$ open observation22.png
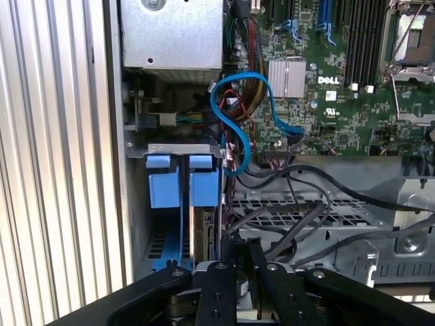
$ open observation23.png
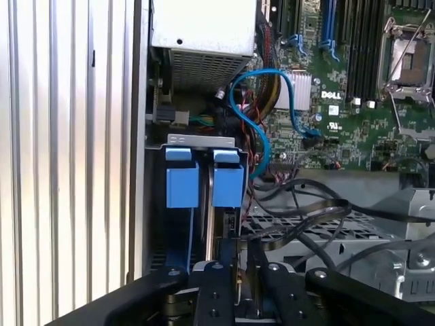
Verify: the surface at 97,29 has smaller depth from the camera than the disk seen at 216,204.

No

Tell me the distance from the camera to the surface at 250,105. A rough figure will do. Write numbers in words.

Two hundred sixty-two millimetres

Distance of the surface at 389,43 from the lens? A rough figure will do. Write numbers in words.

Three hundred thirty-three millimetres

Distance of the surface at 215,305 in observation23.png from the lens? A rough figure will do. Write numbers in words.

Seventy-nine millimetres

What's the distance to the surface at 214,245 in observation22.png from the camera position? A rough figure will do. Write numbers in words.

Two hundred sixteen millimetres

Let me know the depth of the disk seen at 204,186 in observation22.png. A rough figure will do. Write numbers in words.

One hundred ninety-eight millimetres

